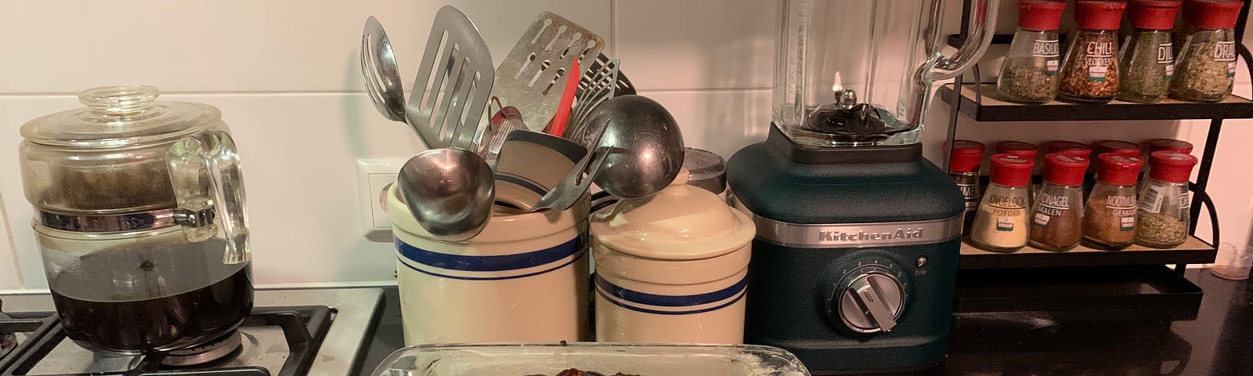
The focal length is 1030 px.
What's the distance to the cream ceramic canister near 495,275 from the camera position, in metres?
That's 0.856 m.
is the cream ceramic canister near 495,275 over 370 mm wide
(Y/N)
N.
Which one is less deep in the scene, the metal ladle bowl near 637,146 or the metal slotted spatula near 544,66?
The closer one is the metal ladle bowl.
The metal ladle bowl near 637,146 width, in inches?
About 3.2 in across.
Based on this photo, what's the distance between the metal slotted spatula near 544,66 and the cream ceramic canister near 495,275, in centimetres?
Somewhere around 23.1 cm.
